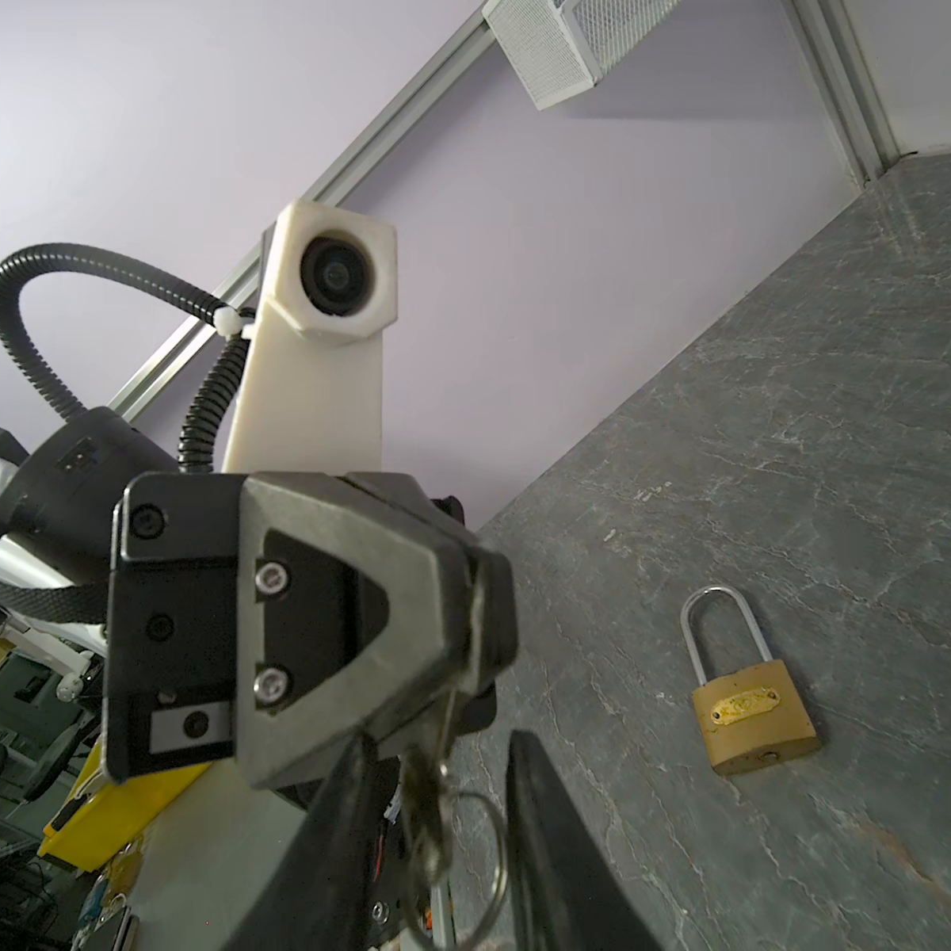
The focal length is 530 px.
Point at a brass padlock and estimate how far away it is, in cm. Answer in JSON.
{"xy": [754, 714], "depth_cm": 29.5}
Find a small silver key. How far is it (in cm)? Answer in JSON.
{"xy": [425, 795], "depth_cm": 9.5}
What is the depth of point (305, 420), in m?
0.157
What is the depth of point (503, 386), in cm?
66.7
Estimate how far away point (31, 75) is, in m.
0.520
